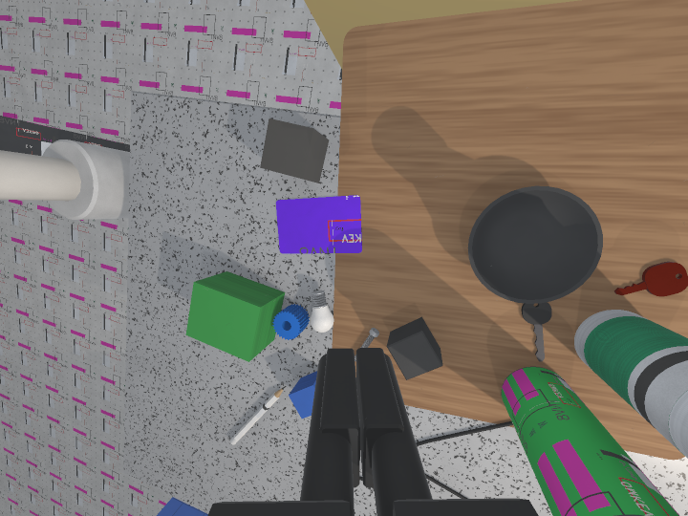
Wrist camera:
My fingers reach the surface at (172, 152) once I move 19 centimetres left, 10 centimetres up and 24 centimetres forward.
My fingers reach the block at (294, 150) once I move 4 centimetres left, 9 centimetres up and 16 centimetres forward.
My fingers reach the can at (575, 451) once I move 13 centimetres right, 9 centimetres down and 5 centimetres forward.
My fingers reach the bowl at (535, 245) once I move 15 centimetres right, 2 centimetres up and 14 centimetres forward.
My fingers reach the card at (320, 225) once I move 2 centimetres left, 3 centimetres up and 19 centimetres forward.
